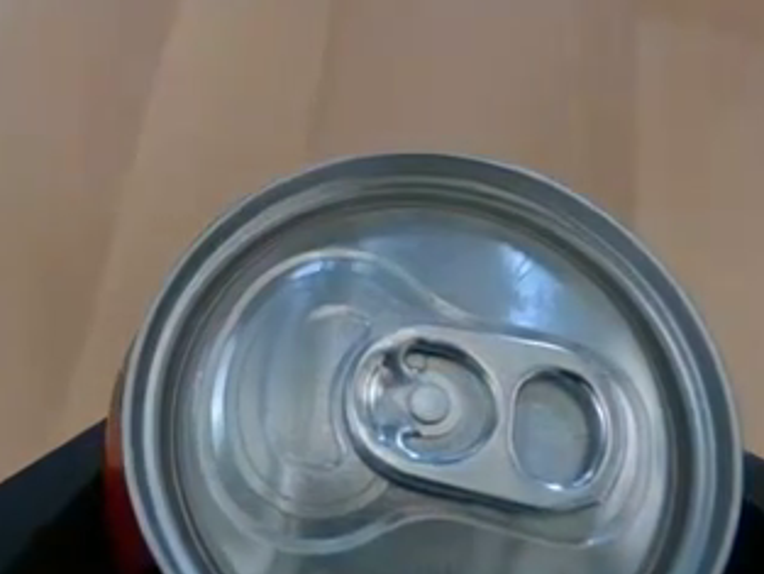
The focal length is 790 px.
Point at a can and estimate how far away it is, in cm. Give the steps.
Position in the image: (423, 443)
Edges: (111, 445), (738, 445)
Size in pixels = 738 - 111 = 627 px
Actual size ≈ 6.1 cm
Depth = focal length · actual size / size in pixels = 790 · 6.1 / 627 = 7.7 cm
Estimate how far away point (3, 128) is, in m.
0.221
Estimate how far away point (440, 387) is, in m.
0.077
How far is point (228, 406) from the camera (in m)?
0.078
